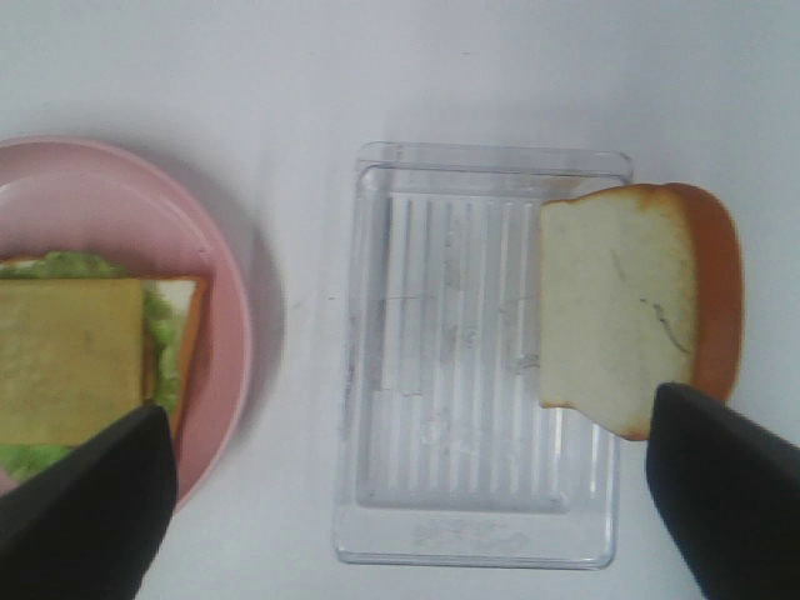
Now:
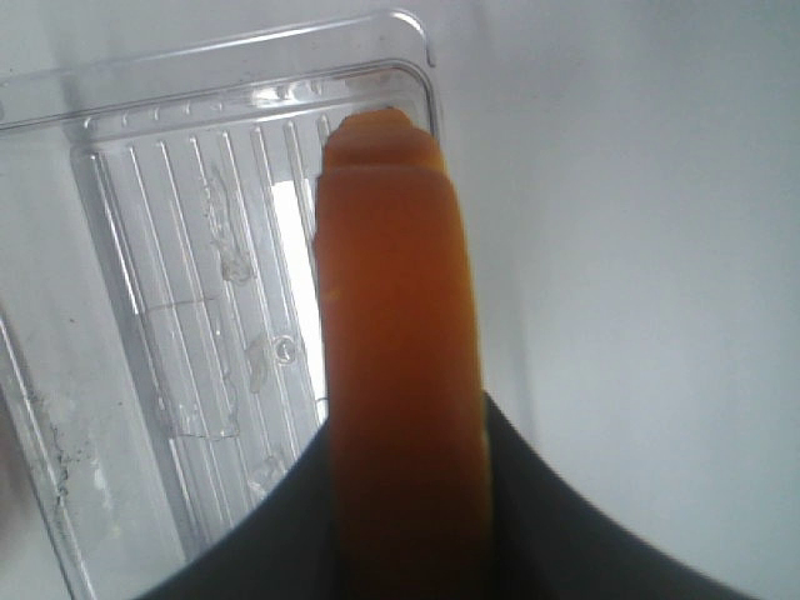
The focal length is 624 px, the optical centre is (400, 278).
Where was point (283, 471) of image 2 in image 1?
[444, 426]
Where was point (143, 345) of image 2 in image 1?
[376, 321]
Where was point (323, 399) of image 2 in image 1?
[486, 378]
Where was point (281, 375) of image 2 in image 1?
[464, 356]
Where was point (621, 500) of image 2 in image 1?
hidden
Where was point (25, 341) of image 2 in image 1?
[295, 305]
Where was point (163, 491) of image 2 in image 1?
[355, 429]
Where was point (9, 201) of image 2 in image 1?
[320, 214]
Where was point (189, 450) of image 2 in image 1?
[384, 401]
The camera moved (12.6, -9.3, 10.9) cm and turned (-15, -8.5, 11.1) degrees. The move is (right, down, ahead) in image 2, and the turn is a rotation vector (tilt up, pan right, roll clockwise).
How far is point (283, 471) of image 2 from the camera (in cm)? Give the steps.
In image 1: (444, 426)
Lens distortion: small
With the camera's turn undone = (444, 426) rotated by (15, 8.5, -11.1) degrees = (548, 242)
Shift in x = 548 - 283 = 265 px
Pixels from centre = 548 - 400 = 148 px
Depth = (focal length · move right - pixels from centre · move ahead) / shift = (624 · 12.6 - 148 · 10.9) / 265 = (7862.4 - 1613.2) / 265 = 6249.2 / 265 = 23.6 cm
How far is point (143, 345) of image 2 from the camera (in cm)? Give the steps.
In image 1: (376, 321)
Lens distortion: small
With the camera's turn undone = (376, 321) rotated by (15, 8.5, -11.1) degrees = (462, 151)
Shift in x = 462 - 143 = 319 px
Pixels from centre = 462 - 400 = 62 px
Depth = (focal length · move right - pixels from centre · move ahead) / shift = (624 · 12.6 - 62 · 10.9) / 319 = (7862.4 - 675.8) / 319 = 7186.6 / 319 = 22.5 cm
